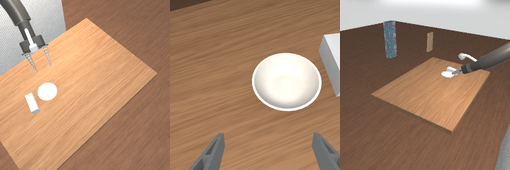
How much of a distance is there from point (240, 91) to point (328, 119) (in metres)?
0.13

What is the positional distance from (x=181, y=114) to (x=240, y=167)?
0.361 ft

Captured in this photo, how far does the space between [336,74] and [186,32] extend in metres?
0.29

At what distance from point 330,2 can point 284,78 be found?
226mm

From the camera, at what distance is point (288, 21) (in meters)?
0.29

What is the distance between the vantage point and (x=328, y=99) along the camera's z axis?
0.20 metres

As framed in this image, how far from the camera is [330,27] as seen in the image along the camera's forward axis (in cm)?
26.7

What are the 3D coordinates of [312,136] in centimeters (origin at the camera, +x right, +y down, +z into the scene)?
(7.0, 6.3, 17.5)

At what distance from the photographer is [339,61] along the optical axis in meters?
0.19

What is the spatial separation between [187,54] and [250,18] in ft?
0.47

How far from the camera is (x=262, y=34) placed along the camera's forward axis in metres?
0.28

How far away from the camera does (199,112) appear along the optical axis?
212mm

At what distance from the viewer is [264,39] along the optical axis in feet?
0.89

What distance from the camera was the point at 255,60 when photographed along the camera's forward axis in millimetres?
248

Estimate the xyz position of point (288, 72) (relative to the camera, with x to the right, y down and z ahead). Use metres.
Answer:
(0.051, -0.020, 0.221)

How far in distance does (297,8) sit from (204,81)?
0.24 metres

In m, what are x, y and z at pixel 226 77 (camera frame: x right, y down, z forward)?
(-0.044, -0.012, 0.237)

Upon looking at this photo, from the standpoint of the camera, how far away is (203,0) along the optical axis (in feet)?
5.62
